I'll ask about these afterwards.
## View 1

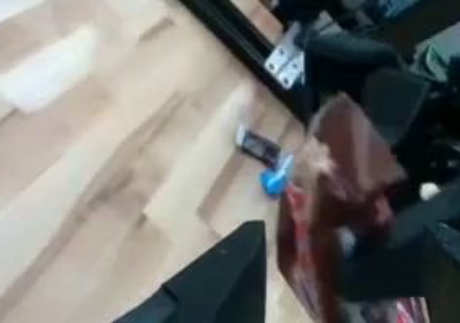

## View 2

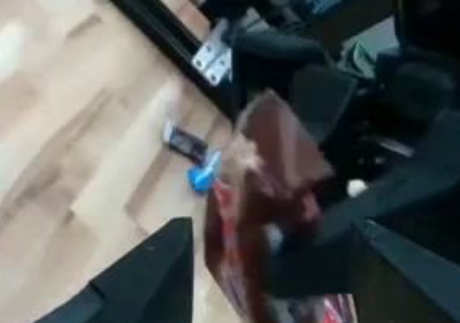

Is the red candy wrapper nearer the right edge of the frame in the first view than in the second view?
yes

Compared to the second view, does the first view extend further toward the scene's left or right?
left

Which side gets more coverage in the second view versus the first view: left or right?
right

